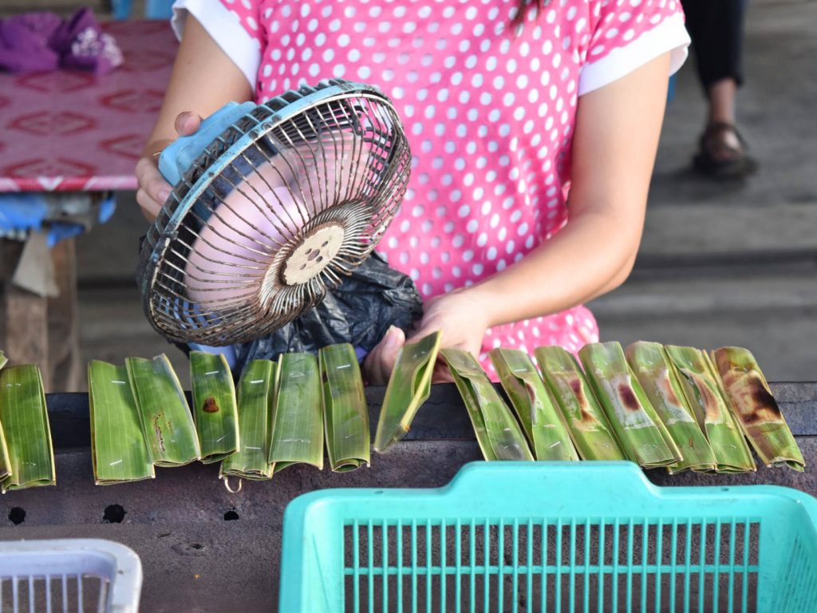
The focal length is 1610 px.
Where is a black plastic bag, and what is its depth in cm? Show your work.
Pixel: (344, 315)
Edge pixels: (233, 368), (414, 286)
Apparent span = sqrt((414 - 233)**2 + (368 - 286)**2) = 199 px
Actual span ~ 12.7 cm
Depth = focal length * actual span / apparent span = 1610 * 12.7 / 199 = 102.7 cm
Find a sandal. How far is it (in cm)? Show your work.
Pixel: (723, 154)
Edge pixels: (702, 134), (747, 175)
Apparent span = sqrt((747 - 702)**2 + (175 - 134)**2) = 61 px
Actual span ~ 9.4 cm
Depth = focal length * actual span / apparent span = 1610 * 9.4 / 61 = 248.1 cm
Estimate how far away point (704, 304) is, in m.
2.03
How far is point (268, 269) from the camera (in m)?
0.89
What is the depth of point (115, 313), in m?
2.07
